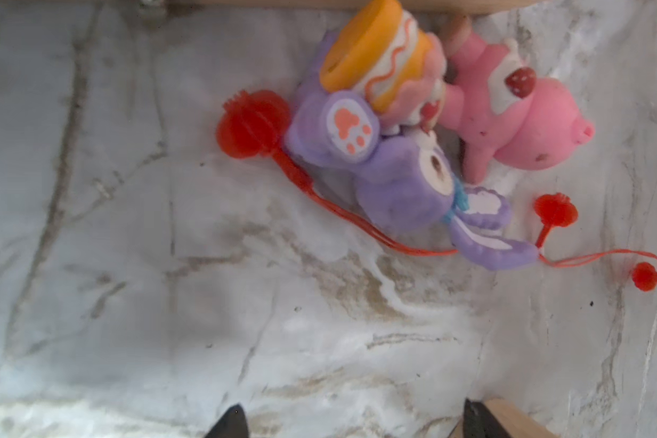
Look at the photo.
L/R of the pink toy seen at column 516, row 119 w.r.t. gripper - Right.
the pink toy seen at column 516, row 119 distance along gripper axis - 6 cm.
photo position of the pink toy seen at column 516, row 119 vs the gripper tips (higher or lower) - Higher.
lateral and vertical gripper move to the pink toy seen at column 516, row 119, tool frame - 5 cm right and 6 cm up.
